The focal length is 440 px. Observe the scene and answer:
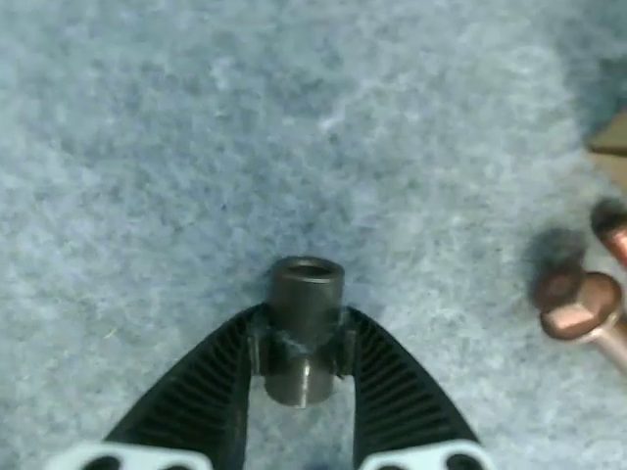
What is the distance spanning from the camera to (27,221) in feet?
0.480

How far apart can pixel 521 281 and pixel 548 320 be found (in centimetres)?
1.5

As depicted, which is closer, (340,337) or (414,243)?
(340,337)

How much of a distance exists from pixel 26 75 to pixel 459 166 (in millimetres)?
136

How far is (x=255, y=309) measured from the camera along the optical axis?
126 millimetres

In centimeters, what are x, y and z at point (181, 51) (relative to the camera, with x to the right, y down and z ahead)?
(-4.3, -5.5, 13.2)

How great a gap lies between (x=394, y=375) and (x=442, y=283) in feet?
0.179

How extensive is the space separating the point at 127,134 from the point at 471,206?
110 mm

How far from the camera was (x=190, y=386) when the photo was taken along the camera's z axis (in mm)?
93

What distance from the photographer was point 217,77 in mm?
134

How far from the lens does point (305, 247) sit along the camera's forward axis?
0.145 metres

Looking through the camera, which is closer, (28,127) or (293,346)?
(293,346)

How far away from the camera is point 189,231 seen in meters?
0.145

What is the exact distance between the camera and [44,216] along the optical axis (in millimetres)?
146

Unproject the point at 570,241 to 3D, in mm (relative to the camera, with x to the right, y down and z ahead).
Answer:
(78, 2, 141)

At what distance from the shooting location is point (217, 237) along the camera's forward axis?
0.145 metres

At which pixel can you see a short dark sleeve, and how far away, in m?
(306, 295), 0.115 m
